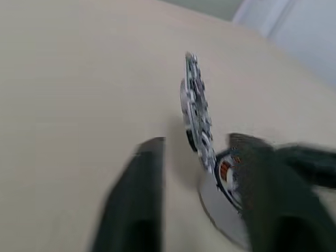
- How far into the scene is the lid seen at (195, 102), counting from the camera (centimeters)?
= 18.6
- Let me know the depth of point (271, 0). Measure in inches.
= 40.0
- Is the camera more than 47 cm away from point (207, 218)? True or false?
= False
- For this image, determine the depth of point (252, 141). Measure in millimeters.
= 104
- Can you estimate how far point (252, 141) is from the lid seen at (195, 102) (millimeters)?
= 86
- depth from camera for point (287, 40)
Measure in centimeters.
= 97.4
